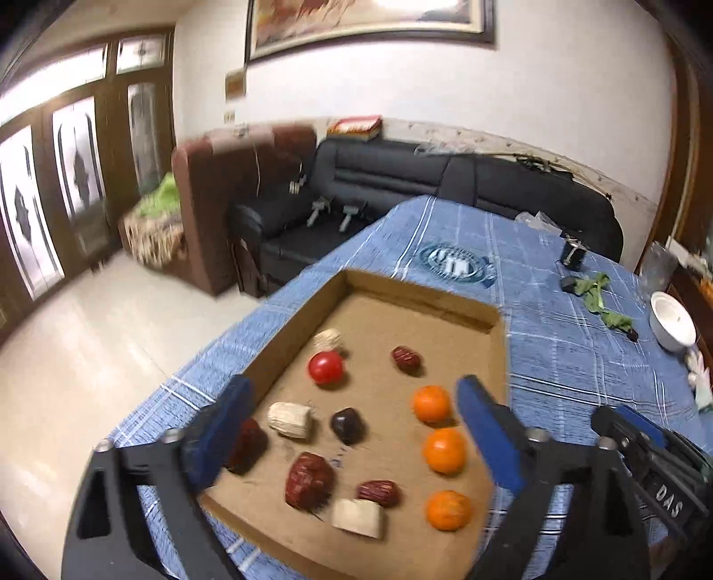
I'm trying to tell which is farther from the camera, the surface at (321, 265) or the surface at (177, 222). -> the surface at (177, 222)
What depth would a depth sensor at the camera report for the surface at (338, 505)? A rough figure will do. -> about 14 centimetres
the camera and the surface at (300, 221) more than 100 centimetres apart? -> yes
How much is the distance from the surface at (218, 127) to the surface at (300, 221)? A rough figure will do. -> about 177 centimetres
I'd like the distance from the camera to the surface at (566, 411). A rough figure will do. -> about 21 centimetres
